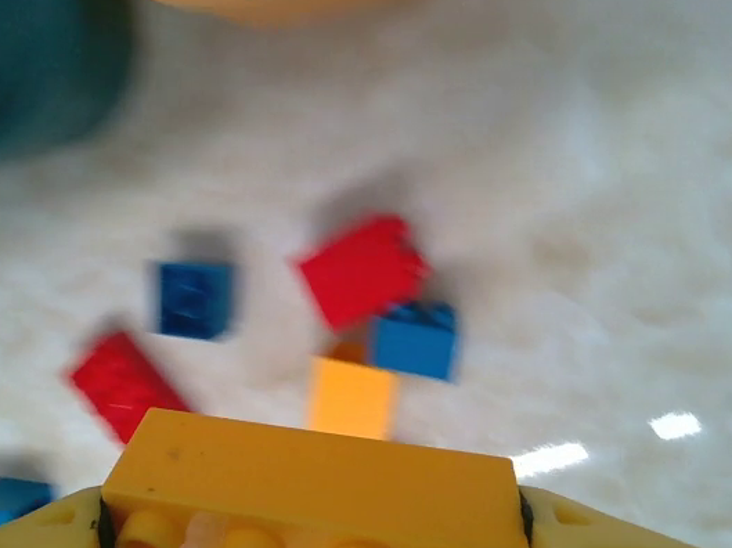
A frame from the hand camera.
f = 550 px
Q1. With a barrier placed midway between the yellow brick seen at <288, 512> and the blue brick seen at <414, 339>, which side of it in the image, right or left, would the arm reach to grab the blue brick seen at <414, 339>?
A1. right

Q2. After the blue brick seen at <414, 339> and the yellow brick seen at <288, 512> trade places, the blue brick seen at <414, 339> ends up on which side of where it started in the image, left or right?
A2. left

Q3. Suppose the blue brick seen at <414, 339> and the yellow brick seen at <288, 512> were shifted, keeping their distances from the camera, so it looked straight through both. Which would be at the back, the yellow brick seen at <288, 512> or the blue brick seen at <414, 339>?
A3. the blue brick

